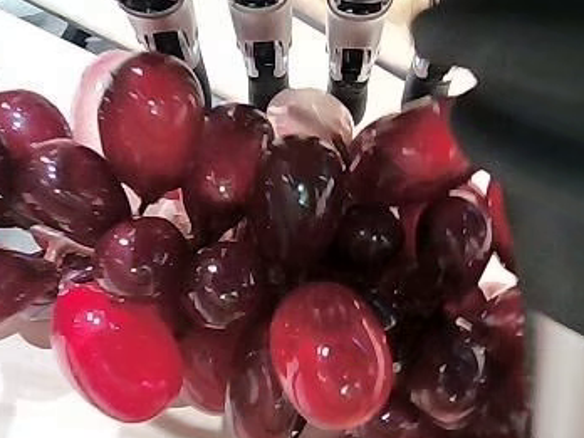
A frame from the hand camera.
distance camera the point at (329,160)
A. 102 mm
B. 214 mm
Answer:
A
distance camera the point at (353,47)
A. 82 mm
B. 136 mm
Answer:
B
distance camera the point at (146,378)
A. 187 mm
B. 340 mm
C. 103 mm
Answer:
C
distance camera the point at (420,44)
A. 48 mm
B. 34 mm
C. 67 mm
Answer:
C
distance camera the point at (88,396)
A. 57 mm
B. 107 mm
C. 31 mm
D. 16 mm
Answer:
B
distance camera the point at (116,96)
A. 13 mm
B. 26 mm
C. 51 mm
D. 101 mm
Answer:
D
